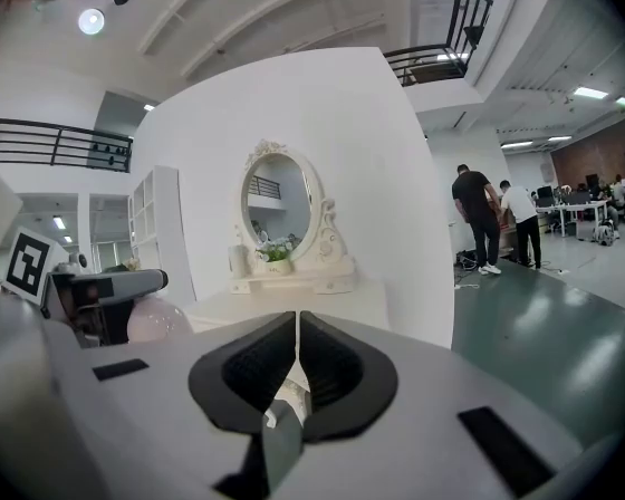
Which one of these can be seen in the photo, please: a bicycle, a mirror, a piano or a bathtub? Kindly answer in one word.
Mirror
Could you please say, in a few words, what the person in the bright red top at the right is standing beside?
No red top; they wear black and white
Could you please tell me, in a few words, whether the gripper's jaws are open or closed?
Closed, tips together
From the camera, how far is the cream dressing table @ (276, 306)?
The camera is 0.692 metres from the cream dressing table @ (276, 306).
